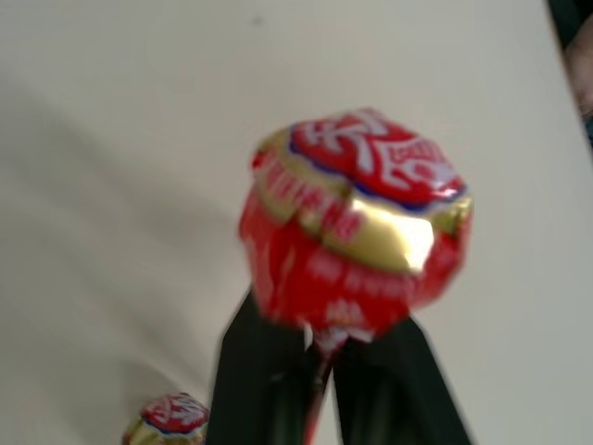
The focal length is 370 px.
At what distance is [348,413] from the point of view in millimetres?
67

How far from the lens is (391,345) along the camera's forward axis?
0.063 meters

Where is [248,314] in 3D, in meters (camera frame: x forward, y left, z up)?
(0.067, 0.008, -0.017)

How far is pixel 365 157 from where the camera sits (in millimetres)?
56

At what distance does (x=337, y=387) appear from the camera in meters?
0.069

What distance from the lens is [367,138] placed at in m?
0.059

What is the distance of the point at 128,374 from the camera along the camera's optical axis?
0.398ft

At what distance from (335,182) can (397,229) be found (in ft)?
0.037

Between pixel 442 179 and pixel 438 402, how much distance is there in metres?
0.035

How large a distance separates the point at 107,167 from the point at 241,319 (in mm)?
89

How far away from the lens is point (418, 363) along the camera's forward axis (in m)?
0.061

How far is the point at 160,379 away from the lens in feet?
0.406

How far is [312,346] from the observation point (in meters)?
0.065

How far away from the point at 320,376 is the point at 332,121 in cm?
4.7

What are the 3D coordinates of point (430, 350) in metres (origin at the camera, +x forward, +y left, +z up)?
(0.064, -0.025, -0.023)

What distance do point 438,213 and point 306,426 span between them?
46mm

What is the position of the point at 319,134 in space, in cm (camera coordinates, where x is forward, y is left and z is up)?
(6.0, -0.5, 1.4)
